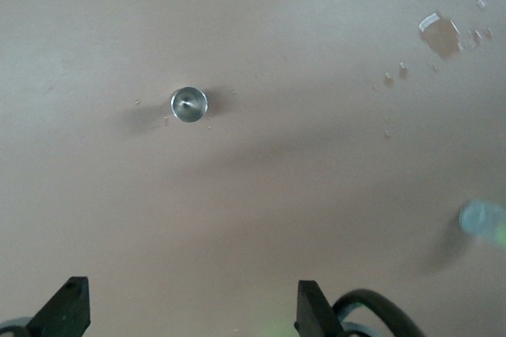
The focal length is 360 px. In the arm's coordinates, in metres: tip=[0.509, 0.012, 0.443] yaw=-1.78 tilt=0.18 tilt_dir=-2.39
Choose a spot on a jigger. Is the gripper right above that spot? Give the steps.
Jigger: at (189, 103)
Spot straight below the gripper: (171, 151)
Error right in the picture: about 0.028 m
Error up in the picture: about 0.080 m
Picture right, in the arm's axes = (cos(yaw), sin(yaw)) = (cos(-1.78), sin(-1.78)) = (-0.208, -0.978)
Picture up, in the arm's axes = (-sin(yaw), cos(yaw)) = (0.978, -0.208)
Move = error right * picture right + error up * picture up = 0.028 * (-0.208, -0.978) + 0.080 * (0.978, -0.208) = (0.072, -0.044) m
Goal = tip + move = (0.509, 0.012) + (0.072, -0.044) = (0.581, -0.032) m
Distance to move = sqrt(0.072^2 + (-0.044)^2) = 0.084 m
Lined up (within 0.02 m)? 0.084 >= 0.02, so no
